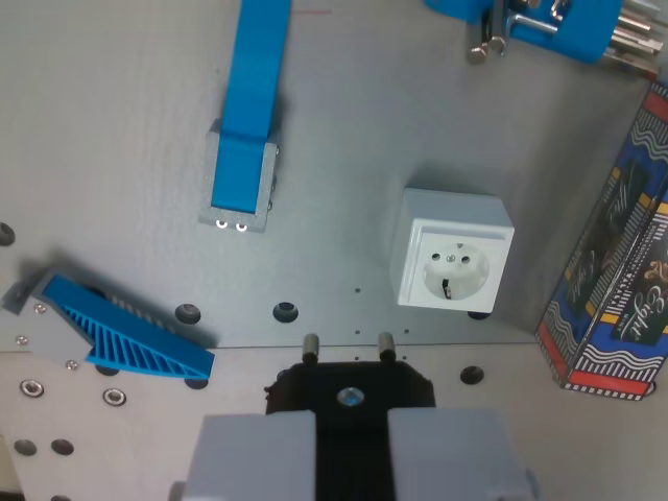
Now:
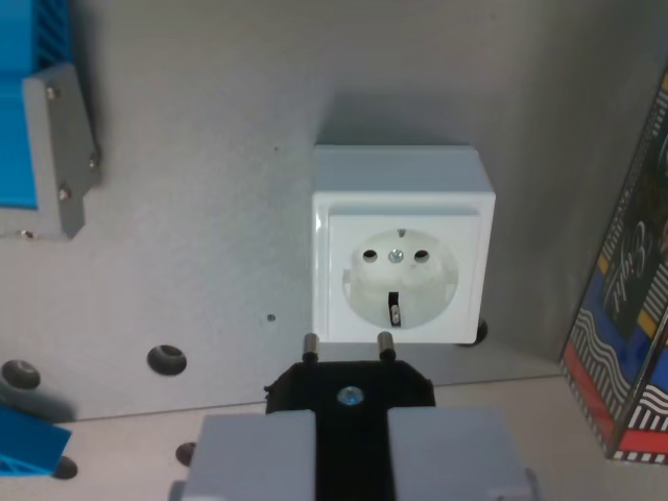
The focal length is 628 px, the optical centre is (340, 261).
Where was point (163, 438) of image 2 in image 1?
[272, 365]
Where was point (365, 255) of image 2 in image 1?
[433, 256]
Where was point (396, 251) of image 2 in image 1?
[451, 255]
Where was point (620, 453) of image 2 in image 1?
[569, 385]
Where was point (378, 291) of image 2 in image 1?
[437, 278]
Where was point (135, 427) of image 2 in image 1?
[254, 356]
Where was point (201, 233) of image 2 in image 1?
[326, 233]
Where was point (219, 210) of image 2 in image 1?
[340, 220]
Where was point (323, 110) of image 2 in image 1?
[414, 167]
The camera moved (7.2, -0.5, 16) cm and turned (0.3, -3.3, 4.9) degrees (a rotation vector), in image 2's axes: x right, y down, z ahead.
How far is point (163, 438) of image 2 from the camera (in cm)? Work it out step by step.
Same point in image 1: (272, 365)
Lens distortion: small
Corrected for the turn = (272, 365) rotated by (-0.3, 3.3, -4.9) degrees = (318, 372)
Disparity in x = 318 - 163 = 155 px
Pixels from centre = 318 - 340 = -22 px
Depth = (focal length * move right - pixels from centre * move ahead) / disparity = (628 * 7.2 - (-22) * 16) / 155 = (4521.6 - (-352)) / 155 = 4873.6 / 155 = 31.4 cm
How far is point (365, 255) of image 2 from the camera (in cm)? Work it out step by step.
Same point in image 1: (433, 256)
Lens distortion: small
Corrected for the turn = (433, 256) rotated by (-0.3, 3.3, -4.9) degrees = (470, 250)
Disparity in x = 470 - 365 = 105 px
Pixels from centre = 470 - 340 = 130 px
Depth = (focal length * move right - pixels from centre * move ahead) / disparity = (628 * 7.2 - 130 * 16) / 105 = (4521.6 - 2080) / 105 = 2441.6 / 105 = 23.3 cm
